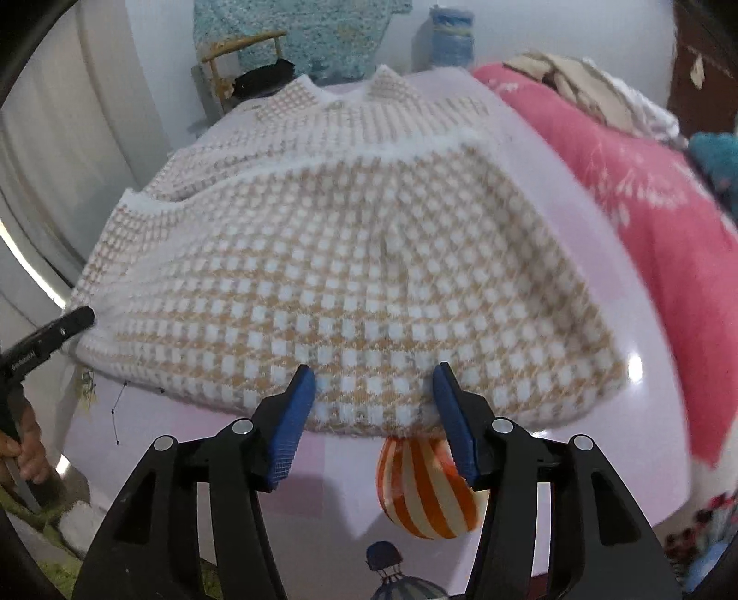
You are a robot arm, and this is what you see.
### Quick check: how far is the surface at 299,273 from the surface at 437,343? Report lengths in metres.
Best guess: 0.08 metres.

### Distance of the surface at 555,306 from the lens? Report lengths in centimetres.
Close to 12 centimetres.

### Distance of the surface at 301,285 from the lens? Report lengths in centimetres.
14 centimetres from the camera.

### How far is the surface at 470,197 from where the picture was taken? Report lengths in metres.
Maybe 0.17 metres.

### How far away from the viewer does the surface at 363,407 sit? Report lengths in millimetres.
About 115 millimetres from the camera.

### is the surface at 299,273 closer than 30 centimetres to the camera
Yes

